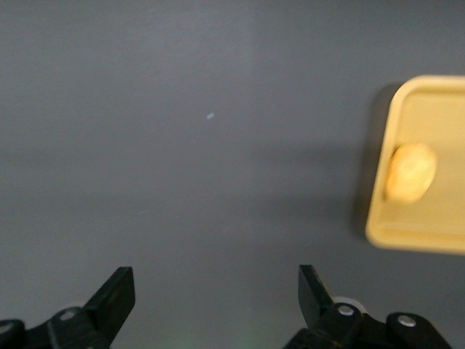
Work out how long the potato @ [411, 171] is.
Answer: 9.0 centimetres
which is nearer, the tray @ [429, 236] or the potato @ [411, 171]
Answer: the potato
